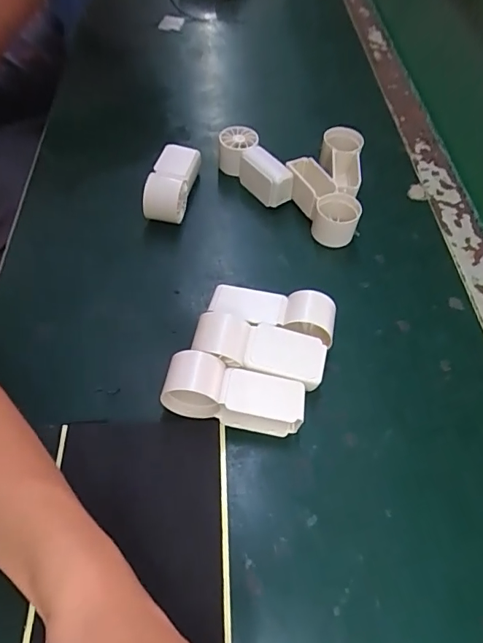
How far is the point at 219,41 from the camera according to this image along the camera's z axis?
0.659m

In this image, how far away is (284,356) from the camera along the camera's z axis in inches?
12.45

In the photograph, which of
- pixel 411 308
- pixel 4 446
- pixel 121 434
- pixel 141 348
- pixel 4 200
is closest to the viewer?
pixel 4 446

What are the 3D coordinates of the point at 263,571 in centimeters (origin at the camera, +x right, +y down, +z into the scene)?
(1.3, 14.5, 26.7)

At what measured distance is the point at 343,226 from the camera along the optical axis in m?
0.404

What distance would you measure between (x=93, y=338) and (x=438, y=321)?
0.275m

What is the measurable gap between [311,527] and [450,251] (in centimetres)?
28.5

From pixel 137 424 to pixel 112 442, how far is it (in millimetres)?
21

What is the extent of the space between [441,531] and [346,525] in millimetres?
61

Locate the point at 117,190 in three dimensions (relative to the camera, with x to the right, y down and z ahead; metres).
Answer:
(-0.117, -0.124, 0.433)

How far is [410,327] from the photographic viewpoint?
0.372 meters

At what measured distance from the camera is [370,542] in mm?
280

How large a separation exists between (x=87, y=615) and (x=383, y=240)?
1.210 ft

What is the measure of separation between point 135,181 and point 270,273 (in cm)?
15.0

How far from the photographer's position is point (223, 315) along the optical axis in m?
0.316

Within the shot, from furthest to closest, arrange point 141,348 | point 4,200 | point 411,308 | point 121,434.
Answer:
point 4,200 → point 411,308 → point 141,348 → point 121,434

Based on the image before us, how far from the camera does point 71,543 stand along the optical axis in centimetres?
20.4

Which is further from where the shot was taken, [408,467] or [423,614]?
[408,467]

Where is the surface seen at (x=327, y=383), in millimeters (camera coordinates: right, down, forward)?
(63, 46, 336)

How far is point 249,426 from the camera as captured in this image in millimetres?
312

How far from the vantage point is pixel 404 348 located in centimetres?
36.2

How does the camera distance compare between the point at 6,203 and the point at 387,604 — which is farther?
the point at 6,203

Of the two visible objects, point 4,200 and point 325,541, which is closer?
point 325,541
